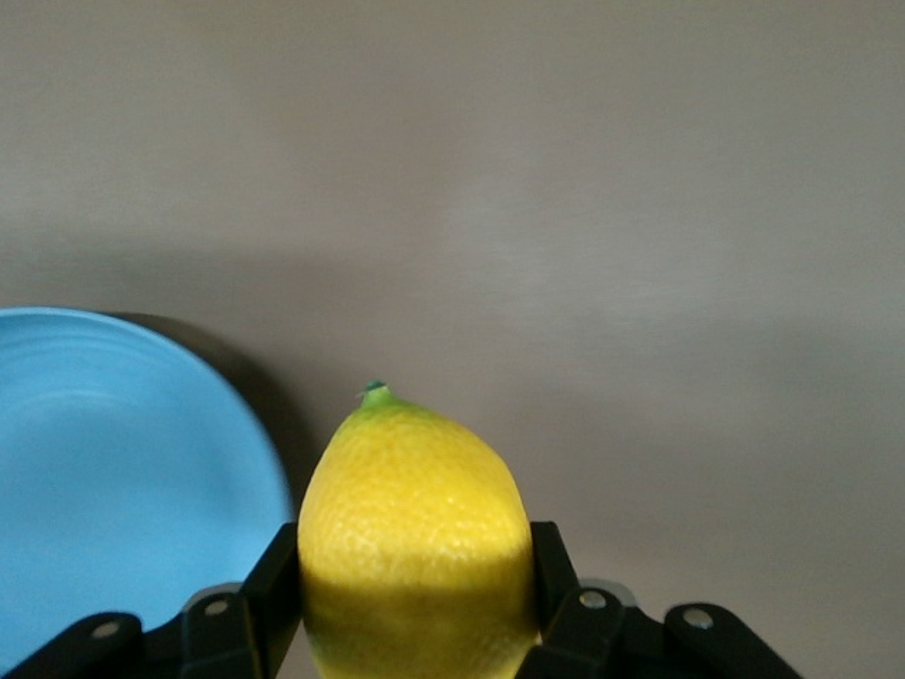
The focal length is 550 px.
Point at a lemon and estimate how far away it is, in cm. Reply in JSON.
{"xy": [416, 562], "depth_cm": 11.8}
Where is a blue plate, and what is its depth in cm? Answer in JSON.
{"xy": [146, 494], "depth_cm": 24.5}
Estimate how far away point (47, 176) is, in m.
0.235
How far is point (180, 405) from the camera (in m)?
0.239
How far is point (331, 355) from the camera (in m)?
0.256
